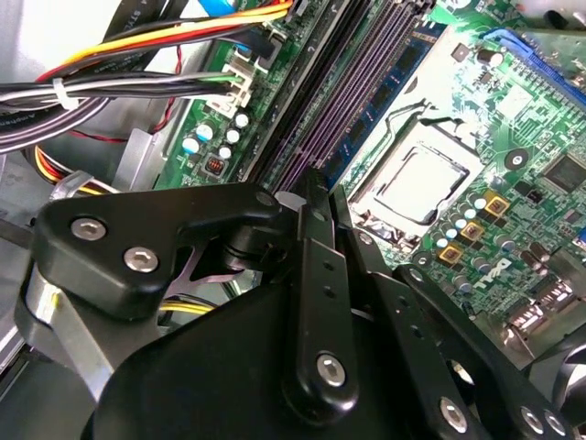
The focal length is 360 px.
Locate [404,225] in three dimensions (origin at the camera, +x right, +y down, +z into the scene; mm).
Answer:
(62, 4, 199)

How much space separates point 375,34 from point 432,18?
0.080ft

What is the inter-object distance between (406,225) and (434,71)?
0.08 metres

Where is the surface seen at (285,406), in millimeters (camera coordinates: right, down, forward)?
(-1, 32, 61)

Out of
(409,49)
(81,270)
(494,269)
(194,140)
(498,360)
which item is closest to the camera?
(81,270)

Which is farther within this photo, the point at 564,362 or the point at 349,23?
the point at 564,362

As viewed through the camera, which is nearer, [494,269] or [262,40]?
[262,40]

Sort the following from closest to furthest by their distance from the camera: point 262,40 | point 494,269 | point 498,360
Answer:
point 498,360, point 262,40, point 494,269

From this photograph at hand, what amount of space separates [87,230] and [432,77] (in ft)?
0.51

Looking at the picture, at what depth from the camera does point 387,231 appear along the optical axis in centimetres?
20.3

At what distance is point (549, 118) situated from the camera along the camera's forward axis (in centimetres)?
17.5

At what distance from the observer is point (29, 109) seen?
0.12m

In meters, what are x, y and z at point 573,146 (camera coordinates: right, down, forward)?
(0.143, -0.036, 0.182)

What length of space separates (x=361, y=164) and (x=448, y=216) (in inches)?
2.32

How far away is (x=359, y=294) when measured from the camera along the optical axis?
0.341ft

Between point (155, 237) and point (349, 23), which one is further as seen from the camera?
point (349, 23)

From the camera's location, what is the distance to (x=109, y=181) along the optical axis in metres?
0.21

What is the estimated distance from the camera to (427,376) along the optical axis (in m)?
0.07

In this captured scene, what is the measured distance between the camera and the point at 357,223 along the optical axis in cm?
20.0

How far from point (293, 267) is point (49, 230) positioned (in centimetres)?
5.4

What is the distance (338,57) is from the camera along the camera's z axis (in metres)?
0.16

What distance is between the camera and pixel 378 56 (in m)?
0.16

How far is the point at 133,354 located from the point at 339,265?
54 mm
